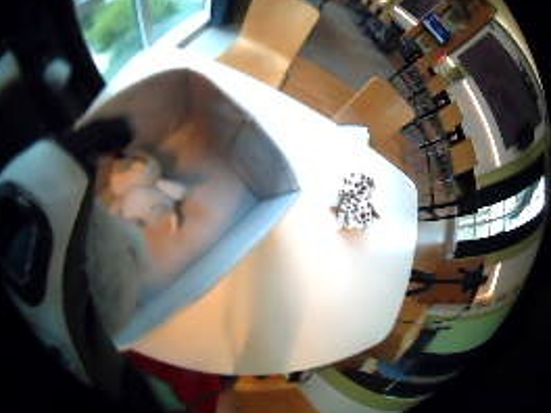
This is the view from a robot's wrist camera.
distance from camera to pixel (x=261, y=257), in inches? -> 13.0 inches
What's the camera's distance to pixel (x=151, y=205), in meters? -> 0.181 meters
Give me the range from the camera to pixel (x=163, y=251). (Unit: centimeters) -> 23.9 centimeters
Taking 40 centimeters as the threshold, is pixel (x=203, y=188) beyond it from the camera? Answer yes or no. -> No
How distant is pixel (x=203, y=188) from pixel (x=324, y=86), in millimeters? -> 1964 millimeters
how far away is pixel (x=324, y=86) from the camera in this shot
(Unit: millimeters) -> 1485 millimeters
